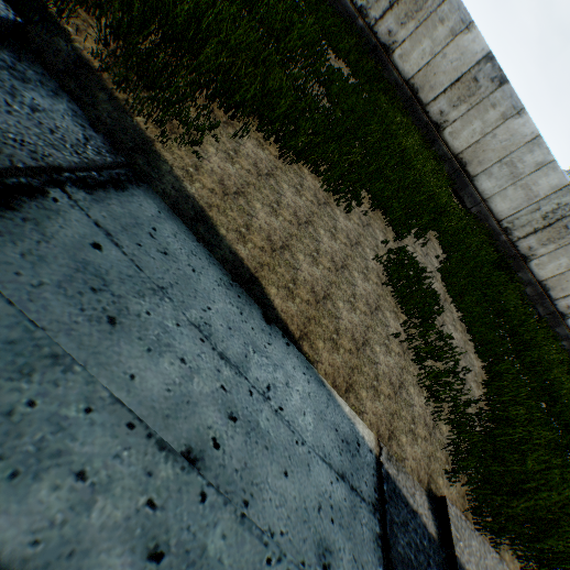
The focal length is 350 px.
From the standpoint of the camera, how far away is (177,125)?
4874 millimetres

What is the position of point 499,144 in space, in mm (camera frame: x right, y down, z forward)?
(8864, -5794, 14000)

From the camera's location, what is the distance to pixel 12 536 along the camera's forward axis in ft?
5.63

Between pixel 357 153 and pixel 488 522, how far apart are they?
7.94 m

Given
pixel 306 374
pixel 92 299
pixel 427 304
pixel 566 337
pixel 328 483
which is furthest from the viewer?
pixel 566 337

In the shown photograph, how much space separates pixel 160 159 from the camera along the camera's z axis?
439 centimetres

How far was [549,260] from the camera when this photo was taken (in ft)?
50.3

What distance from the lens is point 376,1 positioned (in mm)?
13436

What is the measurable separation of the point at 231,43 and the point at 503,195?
13.5m

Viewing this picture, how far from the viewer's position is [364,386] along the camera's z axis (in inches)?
200

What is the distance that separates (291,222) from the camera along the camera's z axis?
5.67 m

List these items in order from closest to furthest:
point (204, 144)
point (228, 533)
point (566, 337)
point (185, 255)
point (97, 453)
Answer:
point (97, 453) → point (228, 533) → point (185, 255) → point (204, 144) → point (566, 337)

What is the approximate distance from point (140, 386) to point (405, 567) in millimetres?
3278

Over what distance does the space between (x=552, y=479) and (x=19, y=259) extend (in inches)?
400

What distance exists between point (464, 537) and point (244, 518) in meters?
4.00

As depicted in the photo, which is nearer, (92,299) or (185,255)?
(92,299)

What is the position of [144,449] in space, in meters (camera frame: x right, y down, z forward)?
(-0.86, 1.02, 2.23)

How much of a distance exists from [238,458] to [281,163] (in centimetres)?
502

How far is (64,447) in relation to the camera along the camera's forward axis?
199cm

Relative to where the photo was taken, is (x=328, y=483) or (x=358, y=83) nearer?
(x=328, y=483)

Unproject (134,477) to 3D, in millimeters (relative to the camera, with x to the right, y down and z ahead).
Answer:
(-875, 1130, 2127)

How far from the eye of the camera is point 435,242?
10.5 meters

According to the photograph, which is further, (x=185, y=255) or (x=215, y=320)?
(x=185, y=255)
